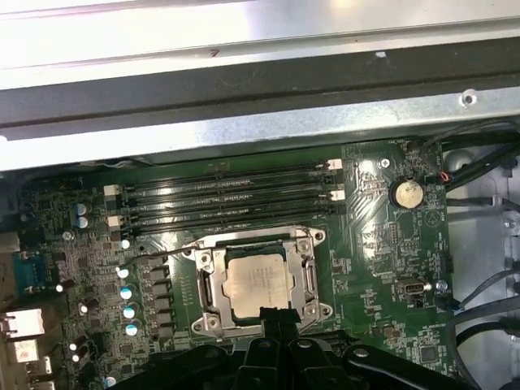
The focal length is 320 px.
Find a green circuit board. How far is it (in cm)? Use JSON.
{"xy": [382, 244], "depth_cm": 23.7}
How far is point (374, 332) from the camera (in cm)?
24.0
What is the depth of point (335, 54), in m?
0.078
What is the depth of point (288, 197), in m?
0.230
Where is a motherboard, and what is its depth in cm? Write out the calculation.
Pixel: (159, 262)
Opposite edges: (14, 274), (448, 255)
Apparent size = sqrt((448 - 14)^2 + (274 - 255)^2) = 434 px
Real size ≈ 30.8 cm
Depth = focal length * real size / apparent size = 320 * 30.8 / 434 = 22.7 cm
